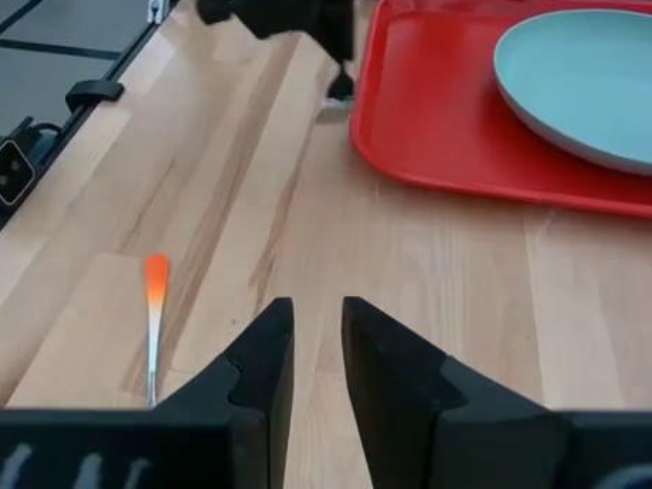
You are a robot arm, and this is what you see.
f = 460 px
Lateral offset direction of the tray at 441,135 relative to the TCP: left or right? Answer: right
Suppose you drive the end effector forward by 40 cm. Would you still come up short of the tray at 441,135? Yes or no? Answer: No.
